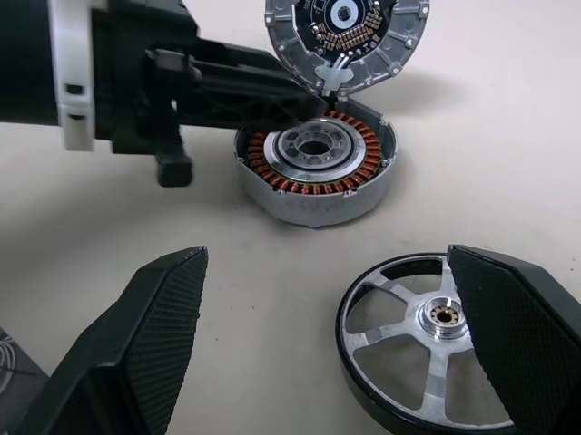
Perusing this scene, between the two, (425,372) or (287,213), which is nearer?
(425,372)

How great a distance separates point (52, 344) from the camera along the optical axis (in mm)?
166

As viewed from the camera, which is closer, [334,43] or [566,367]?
[566,367]

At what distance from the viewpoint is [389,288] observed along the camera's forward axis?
0.158 meters

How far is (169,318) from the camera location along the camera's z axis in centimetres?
7.3

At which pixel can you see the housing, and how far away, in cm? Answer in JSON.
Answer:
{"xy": [315, 169], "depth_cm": 19.9}

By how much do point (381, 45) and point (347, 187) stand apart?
94 millimetres

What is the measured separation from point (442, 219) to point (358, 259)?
0.187ft

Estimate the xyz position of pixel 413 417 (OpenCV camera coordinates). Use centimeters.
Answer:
(4.2, 6.6, 11.7)

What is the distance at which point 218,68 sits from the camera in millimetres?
145

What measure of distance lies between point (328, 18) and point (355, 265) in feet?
0.486

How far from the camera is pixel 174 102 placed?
0.463ft

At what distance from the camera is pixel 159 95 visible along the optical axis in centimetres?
13.6

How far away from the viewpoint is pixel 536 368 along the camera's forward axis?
0.216 feet

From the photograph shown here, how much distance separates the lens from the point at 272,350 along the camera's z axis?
161 mm

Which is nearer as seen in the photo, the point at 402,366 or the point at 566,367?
the point at 566,367

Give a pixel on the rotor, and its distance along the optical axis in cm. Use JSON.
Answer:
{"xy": [436, 348], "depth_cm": 13.2}

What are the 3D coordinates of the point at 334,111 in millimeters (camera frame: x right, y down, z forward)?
(32, -71, 236)

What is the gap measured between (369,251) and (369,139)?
71mm
